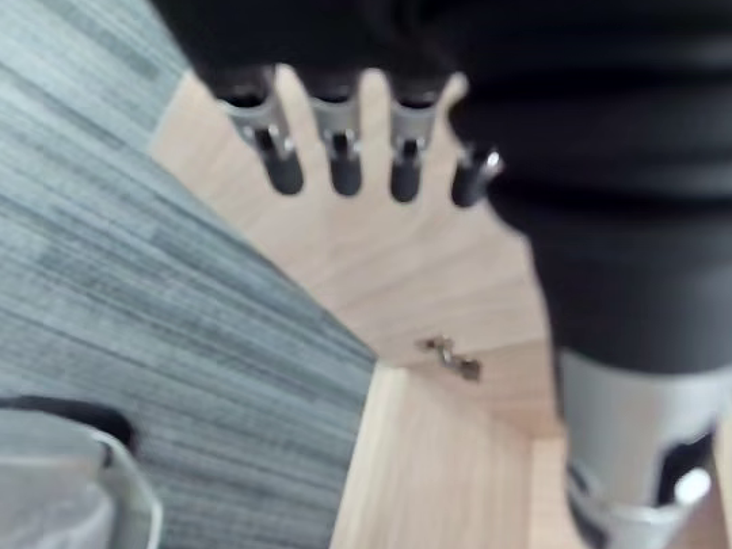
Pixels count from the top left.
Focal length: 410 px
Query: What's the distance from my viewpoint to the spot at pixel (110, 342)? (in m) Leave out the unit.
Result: 0.457
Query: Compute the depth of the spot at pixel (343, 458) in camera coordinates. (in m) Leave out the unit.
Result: 0.583
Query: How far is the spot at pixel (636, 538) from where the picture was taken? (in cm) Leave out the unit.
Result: 8.6
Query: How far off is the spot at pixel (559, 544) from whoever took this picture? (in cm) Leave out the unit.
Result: 62.6
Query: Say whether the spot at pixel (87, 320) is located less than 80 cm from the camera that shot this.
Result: yep
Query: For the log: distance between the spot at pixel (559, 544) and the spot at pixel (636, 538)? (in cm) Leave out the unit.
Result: 69.5
